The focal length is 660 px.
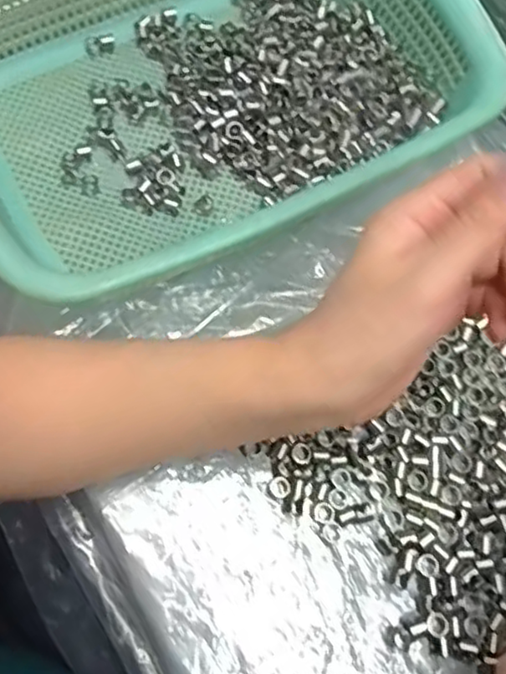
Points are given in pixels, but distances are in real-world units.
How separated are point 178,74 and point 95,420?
0.24 metres

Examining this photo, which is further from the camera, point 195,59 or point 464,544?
point 195,59

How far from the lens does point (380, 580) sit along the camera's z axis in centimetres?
33.9

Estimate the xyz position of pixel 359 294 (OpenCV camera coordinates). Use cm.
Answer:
(4.0, -1.6, 25.7)

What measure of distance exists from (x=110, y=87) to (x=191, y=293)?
146mm

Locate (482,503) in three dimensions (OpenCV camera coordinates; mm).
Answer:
(114, 83, 346)

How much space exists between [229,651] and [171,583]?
0.04 metres

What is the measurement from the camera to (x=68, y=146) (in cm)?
39.1

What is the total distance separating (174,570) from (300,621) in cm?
6.5

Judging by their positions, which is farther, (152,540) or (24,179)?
(24,179)

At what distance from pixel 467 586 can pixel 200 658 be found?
134 mm

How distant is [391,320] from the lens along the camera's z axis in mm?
251

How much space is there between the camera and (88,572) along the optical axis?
0.36 m

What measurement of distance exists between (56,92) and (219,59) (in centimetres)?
10.4

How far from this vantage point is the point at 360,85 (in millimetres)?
394

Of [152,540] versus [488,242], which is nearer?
[488,242]

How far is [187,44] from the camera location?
1.384 feet

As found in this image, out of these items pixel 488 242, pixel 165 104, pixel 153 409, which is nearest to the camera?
pixel 488 242

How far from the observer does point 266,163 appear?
0.39 meters

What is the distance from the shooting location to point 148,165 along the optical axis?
0.39 meters

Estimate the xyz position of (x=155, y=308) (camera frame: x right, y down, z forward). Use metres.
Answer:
(-0.056, -0.016, 0.369)

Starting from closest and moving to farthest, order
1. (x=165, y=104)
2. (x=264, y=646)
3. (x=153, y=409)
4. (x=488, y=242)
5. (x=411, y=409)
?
(x=488, y=242) → (x=153, y=409) → (x=264, y=646) → (x=411, y=409) → (x=165, y=104)

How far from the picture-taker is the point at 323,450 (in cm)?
35.0
